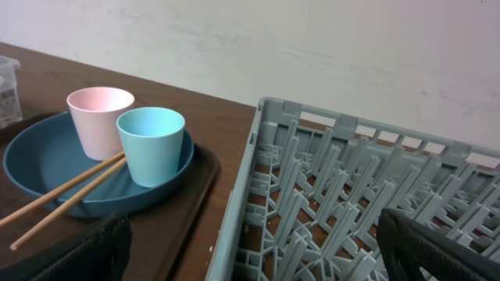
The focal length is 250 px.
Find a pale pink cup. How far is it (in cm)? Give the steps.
Pixel: (98, 104)
Edge pixels: (96, 87), (118, 152)
Apparent size = √((118 − 96)² + (152 − 87)²) = 69 px
Physical size ≈ 9.2 cm
Distance = focal length × physical size ÷ apparent size = 250 × 9.2 ÷ 69 = 33.3 cm
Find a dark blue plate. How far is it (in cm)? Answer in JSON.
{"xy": [45, 159], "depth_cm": 30.8}
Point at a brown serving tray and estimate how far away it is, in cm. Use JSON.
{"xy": [162, 222], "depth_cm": 28.4}
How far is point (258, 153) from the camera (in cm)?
41.5
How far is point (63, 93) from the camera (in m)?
0.496
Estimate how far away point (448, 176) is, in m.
0.418
